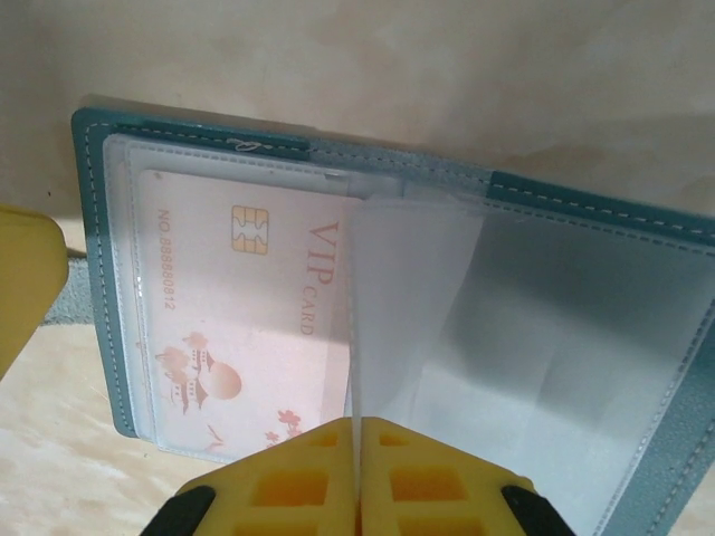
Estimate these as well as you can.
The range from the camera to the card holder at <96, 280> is 12.5 cm.
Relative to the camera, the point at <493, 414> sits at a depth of 12.6 cm.
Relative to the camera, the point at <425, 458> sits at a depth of 7.2 cm.
